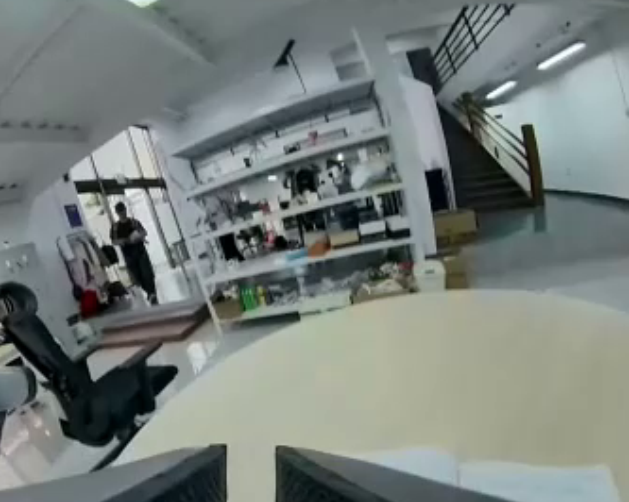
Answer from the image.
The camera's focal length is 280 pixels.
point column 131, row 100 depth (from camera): 276 cm.
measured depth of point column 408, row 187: 257 cm.
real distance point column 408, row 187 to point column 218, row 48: 229 cm.
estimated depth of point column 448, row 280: 240 cm.
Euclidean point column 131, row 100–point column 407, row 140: 294 cm.
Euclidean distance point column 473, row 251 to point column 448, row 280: 88 cm.
